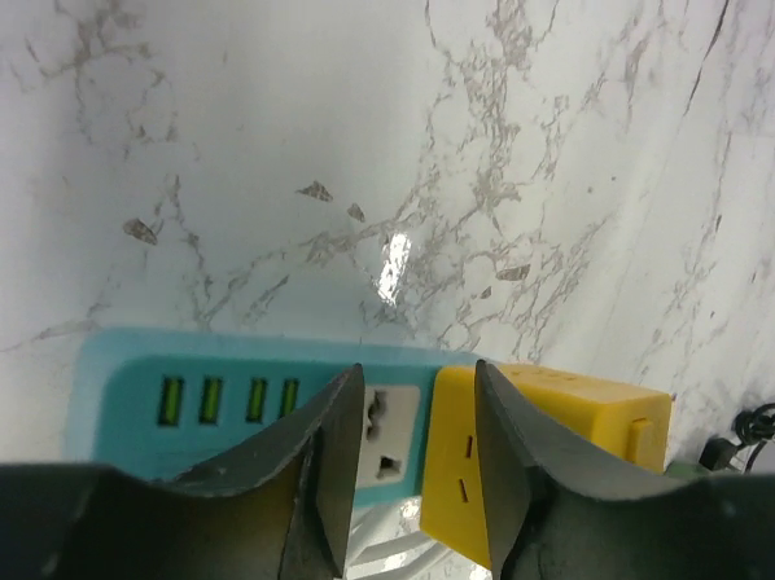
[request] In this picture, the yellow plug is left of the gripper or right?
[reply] right
